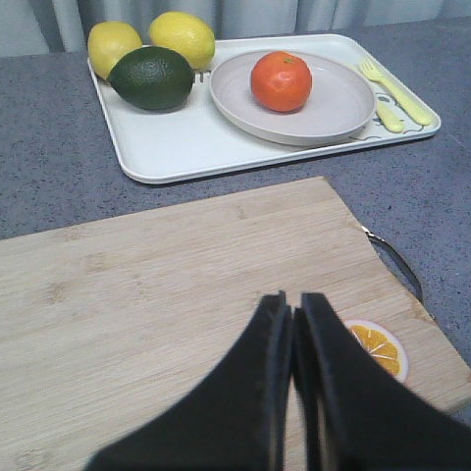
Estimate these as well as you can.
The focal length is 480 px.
1. If this image were split down the middle into two tiles, which tile would lack the part of the wooden cutting board located at (x=107, y=316), right or left?
Right.
2. To push the plate located at (x=338, y=108) off the farther of the photo's left and right edges, which side of it do I poke, left or right?
Right.
